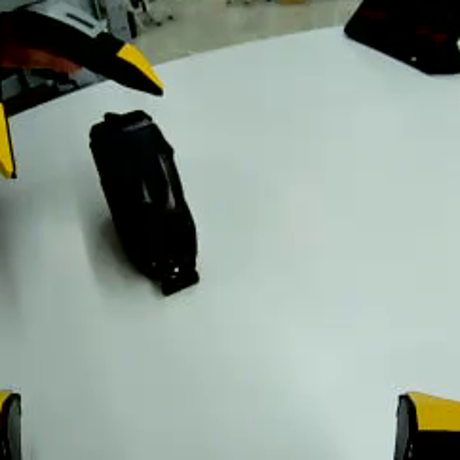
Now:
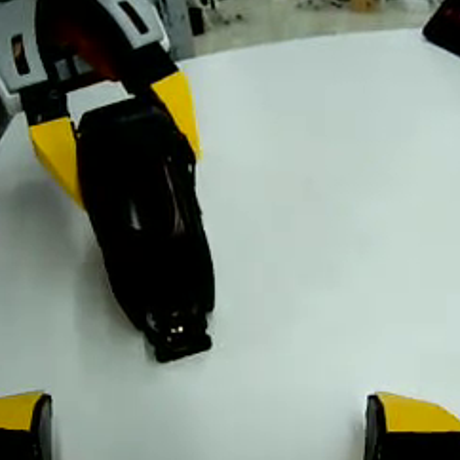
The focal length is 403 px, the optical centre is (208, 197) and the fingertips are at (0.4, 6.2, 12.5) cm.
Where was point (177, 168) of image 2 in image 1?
[169, 162]
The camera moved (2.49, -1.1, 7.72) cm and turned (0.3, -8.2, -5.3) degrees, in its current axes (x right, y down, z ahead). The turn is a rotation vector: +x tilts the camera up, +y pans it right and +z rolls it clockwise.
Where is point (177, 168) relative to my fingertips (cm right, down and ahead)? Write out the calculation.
Match in image 1: (169, 162)
Lens distortion: small
Without the rotation = (169, 162) rotated by (-0.3, 8.2, 5.3) degrees = (230, 163)
Disparity in x = 230 - 177 = 53 px
Pixels from centre = 230 - 208 = 22 px
Depth = (focal length * move right - pixels from centre * move ahead) / disparity = (403 * 2.49 - 22 * 7.72) / 53 = (1003.47 - 169.84) / 53 = 833.63 / 53 = 15.7 cm
Right of the camera = (x - centre x) * depth / focal length = (177 - 208) * 15.7 / 403 = -1.2 cm
Down from the camera = (y - centre y) * depth / focal length = (168 - 197) * 15.7 / 403 = -1.1 cm
From the fingertips = (right, down, depth) - fingertips = (-1.2, -1.1, 15.7) - (0.4, 6.2, 12.5) = (-1.6, -7.3, 3.2) cm
Between the fingers? no
